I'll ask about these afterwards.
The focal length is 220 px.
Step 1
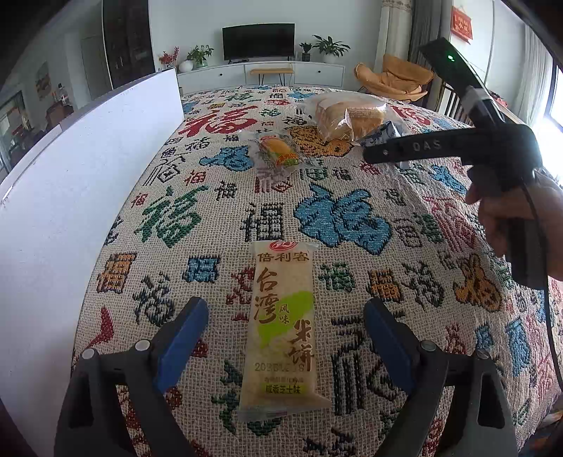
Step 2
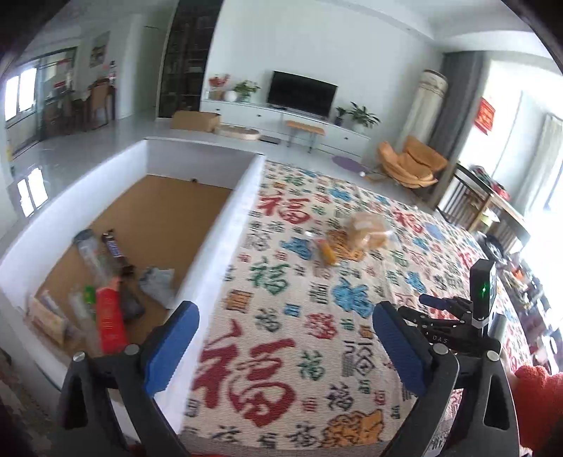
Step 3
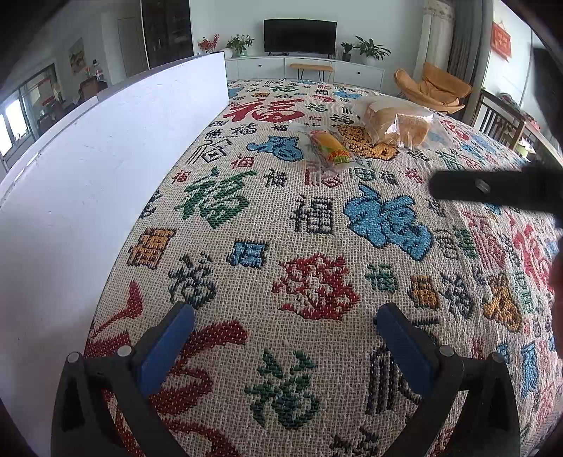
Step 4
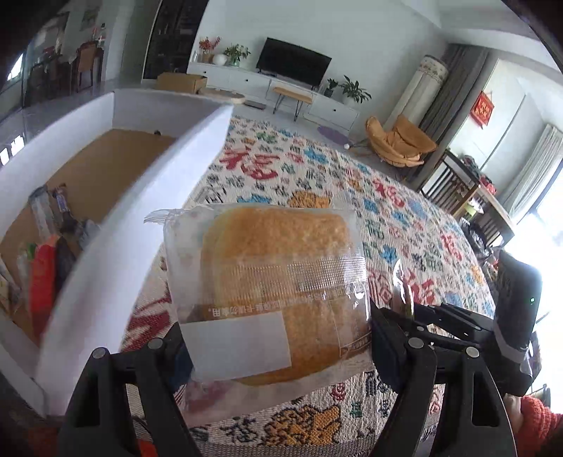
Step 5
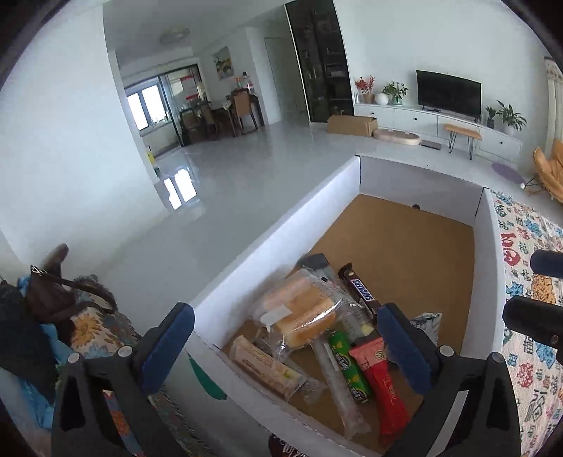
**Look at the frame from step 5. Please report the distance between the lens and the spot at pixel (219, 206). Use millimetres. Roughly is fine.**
1737 millimetres.

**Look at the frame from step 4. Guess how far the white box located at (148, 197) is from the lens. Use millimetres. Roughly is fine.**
159 millimetres.

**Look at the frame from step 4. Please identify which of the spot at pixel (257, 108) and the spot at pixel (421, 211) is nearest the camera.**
The spot at pixel (421, 211).

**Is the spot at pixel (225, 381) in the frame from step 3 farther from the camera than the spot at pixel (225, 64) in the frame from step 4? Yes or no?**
No.

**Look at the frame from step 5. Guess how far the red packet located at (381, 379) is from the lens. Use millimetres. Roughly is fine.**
177 millimetres.

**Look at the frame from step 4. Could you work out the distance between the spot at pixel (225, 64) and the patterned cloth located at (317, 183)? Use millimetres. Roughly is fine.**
2837 millimetres.

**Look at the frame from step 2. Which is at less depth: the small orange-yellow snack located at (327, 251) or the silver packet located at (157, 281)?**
The silver packet.

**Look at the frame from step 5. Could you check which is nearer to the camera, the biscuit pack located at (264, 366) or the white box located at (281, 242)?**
The biscuit pack.

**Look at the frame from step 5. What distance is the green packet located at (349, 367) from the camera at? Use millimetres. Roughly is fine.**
204 millimetres.

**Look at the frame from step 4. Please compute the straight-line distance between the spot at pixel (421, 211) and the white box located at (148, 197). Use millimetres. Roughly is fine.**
714 millimetres.

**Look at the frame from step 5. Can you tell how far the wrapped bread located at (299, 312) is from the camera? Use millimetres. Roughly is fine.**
232 millimetres.

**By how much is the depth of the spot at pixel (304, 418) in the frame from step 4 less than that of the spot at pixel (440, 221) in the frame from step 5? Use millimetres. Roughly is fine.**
205 millimetres.

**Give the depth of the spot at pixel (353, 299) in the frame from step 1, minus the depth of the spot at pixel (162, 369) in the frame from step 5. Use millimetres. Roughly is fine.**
56 millimetres.

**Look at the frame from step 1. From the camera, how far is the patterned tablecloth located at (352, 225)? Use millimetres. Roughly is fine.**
155 millimetres.

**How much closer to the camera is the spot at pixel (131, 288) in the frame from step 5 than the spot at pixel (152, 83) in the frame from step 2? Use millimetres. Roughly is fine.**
1266 millimetres.

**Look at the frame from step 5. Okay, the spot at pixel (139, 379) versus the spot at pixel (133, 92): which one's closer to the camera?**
The spot at pixel (139, 379).

